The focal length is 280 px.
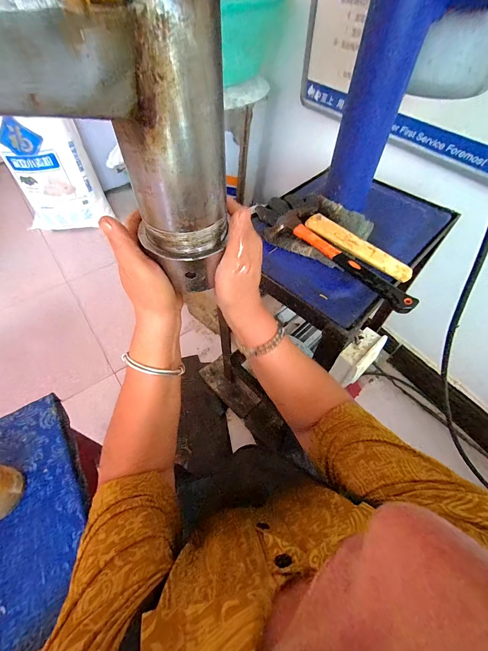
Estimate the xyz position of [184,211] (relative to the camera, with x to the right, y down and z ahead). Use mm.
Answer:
(-52, -100, 247)

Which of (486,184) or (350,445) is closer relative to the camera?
(350,445)

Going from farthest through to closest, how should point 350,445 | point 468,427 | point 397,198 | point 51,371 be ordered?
point 51,371
point 468,427
point 397,198
point 350,445

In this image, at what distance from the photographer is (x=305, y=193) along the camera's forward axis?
1.940 feet

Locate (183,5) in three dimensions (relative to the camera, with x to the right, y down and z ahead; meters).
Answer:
(-0.033, -0.172, 0.151)

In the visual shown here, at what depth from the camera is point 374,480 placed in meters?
0.26

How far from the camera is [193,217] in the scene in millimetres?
253

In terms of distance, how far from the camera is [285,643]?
0.616 feet

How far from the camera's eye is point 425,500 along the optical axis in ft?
0.73

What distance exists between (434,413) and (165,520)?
3.370 feet

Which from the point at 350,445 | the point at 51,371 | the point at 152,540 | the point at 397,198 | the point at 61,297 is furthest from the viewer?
the point at 61,297

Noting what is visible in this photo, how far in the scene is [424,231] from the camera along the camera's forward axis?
1.846 feet

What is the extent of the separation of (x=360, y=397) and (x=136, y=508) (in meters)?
0.92

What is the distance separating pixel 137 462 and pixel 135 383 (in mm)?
87

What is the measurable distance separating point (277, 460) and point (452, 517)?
0.73m

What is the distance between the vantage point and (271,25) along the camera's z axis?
0.78 meters

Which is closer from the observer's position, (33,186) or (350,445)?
(350,445)

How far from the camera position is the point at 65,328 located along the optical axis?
1242mm

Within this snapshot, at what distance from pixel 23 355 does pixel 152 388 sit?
1.17 meters

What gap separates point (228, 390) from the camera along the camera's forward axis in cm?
102.4

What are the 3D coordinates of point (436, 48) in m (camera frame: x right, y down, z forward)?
(0.252, -0.362, 0.368)

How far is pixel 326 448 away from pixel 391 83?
47.2cm

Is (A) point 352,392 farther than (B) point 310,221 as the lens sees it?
Yes
